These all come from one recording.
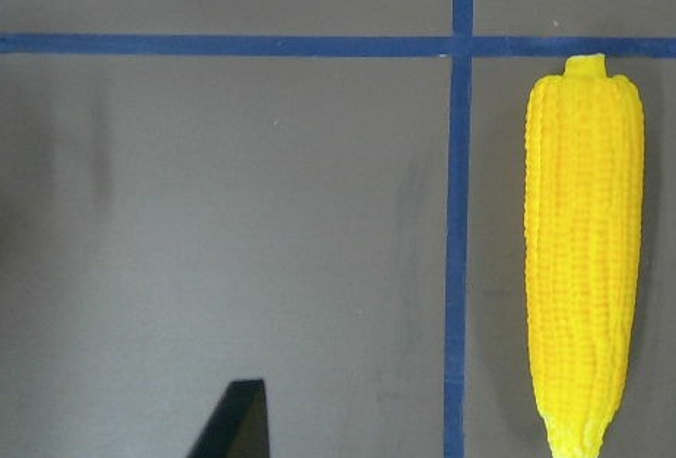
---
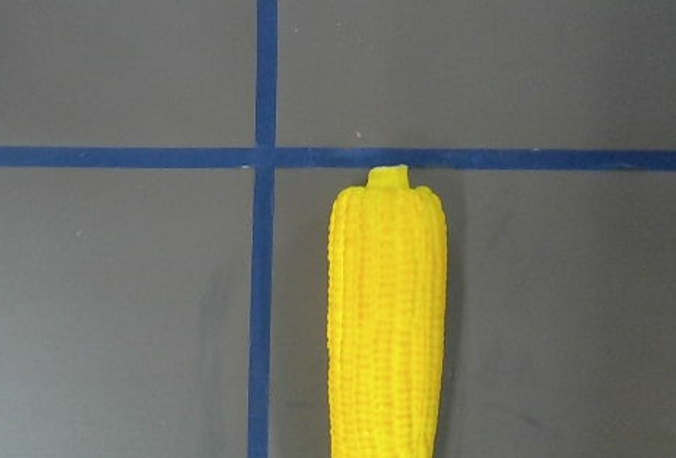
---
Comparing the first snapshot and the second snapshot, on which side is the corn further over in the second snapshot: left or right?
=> Left.
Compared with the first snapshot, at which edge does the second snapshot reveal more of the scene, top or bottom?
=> Top.
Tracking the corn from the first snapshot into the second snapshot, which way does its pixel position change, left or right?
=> Left.
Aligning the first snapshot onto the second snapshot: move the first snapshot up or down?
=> Down.
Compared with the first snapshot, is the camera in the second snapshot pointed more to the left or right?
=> Right.
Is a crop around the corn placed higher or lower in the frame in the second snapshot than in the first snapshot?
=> Lower.
